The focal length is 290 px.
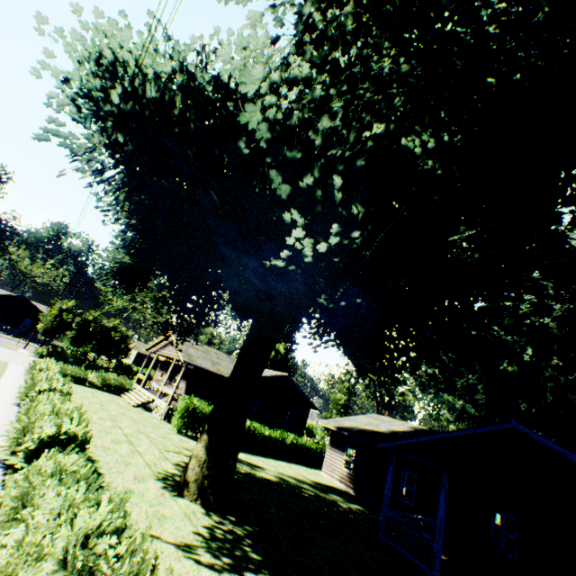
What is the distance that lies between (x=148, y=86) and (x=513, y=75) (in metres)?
7.55

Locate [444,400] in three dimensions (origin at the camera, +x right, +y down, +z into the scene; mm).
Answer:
(16172, 11698, 29828)

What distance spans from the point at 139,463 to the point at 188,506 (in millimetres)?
3388

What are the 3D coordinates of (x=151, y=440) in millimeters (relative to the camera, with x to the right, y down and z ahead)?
(-7216, 8074, 15242)

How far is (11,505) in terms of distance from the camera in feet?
18.3

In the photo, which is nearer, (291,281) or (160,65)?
(291,281)

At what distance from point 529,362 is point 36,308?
70795 mm

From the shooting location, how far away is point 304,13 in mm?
5969

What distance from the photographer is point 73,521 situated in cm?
447

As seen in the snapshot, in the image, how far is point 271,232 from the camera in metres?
8.95

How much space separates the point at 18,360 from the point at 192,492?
999 inches

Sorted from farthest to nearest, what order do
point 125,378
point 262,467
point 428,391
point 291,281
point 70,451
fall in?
point 428,391
point 125,378
point 262,467
point 70,451
point 291,281

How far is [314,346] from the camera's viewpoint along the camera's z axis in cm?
779

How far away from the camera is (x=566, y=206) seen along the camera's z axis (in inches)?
221

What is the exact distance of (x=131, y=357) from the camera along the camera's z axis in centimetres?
6694

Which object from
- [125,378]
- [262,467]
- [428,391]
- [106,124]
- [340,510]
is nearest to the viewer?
[106,124]

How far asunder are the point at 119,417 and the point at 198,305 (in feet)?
36.1

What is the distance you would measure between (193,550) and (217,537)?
3.79 ft

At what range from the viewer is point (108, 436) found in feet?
44.1

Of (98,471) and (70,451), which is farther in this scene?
(98,471)

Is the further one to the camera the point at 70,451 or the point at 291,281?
the point at 70,451

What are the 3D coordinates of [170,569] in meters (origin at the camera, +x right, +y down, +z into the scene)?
(-1.49, 3.57, 3.66)

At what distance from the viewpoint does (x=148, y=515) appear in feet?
25.8
